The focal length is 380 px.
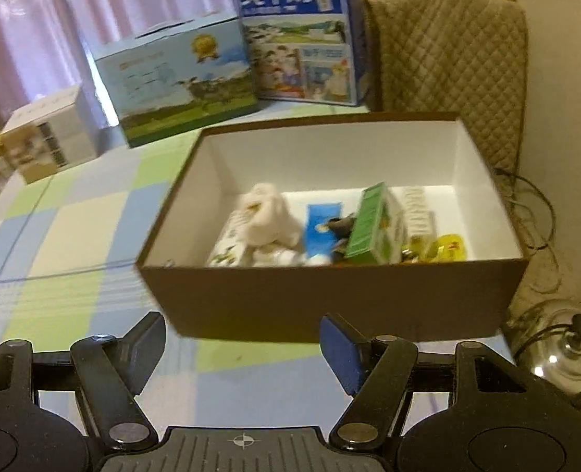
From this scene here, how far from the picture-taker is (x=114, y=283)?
0.473m

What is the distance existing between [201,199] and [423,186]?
302mm

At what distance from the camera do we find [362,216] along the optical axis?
0.423 metres

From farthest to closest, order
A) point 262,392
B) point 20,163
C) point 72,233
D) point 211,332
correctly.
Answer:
point 20,163 > point 72,233 > point 211,332 > point 262,392

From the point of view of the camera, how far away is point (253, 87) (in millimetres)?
709

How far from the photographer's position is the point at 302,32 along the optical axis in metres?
0.637

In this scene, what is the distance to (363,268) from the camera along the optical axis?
0.958 ft

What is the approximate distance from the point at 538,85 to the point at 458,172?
544 millimetres

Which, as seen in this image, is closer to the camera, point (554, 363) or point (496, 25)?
point (554, 363)

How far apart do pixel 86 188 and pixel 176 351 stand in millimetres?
415

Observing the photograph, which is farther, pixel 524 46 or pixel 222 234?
pixel 524 46

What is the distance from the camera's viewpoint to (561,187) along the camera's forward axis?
764mm

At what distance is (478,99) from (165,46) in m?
0.699

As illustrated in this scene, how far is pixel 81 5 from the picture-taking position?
4.010 ft

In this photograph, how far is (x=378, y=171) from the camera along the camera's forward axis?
1.689 ft

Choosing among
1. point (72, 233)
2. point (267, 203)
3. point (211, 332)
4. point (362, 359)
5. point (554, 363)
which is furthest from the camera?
point (72, 233)

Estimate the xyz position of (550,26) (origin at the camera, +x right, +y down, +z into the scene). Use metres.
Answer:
(0.599, -0.451, 0.634)

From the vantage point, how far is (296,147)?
1.641 feet

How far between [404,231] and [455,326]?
0.432 feet

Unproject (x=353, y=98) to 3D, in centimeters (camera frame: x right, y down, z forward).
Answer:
(12.3, -25.6, 69.7)

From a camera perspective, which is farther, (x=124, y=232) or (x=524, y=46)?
(x=524, y=46)

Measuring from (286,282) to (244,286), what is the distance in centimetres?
3.7

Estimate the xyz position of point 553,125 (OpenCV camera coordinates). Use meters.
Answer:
(0.633, -0.252, 0.747)
